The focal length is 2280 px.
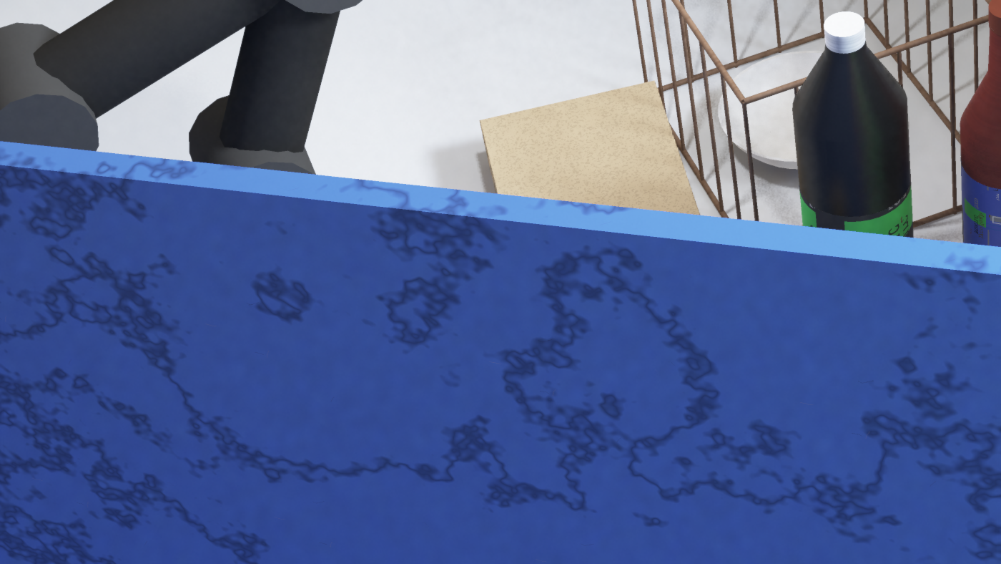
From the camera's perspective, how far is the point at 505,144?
2.061 m

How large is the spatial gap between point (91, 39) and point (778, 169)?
0.631 metres

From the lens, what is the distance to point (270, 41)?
1.857m

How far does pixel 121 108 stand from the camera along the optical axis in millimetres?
2278

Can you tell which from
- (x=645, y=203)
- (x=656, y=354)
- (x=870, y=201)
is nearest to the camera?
(x=656, y=354)

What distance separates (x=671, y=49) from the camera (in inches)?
79.05

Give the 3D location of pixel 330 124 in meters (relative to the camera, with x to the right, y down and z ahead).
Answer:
(-0.165, -0.152, 2.207)

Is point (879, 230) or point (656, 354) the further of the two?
point (879, 230)

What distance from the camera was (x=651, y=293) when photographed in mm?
1249

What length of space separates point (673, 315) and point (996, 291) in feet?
0.601

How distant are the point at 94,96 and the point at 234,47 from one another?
492 mm

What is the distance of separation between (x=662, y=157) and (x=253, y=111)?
370mm

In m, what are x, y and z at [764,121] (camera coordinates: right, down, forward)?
(0.244, -0.148, 2.102)

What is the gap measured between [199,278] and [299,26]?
0.522m

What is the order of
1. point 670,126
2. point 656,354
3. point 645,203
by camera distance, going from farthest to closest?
point 670,126, point 645,203, point 656,354

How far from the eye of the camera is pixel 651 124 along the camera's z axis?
80.64 inches

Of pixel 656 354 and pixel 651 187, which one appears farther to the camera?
pixel 651 187

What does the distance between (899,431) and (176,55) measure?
0.794 meters

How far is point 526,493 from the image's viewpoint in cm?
141.6

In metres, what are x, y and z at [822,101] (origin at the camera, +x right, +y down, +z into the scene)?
(0.244, -0.136, 1.724)

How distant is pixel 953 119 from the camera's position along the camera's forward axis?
75.11 inches

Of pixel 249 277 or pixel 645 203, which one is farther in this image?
pixel 645 203

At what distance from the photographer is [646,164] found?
201.1 cm
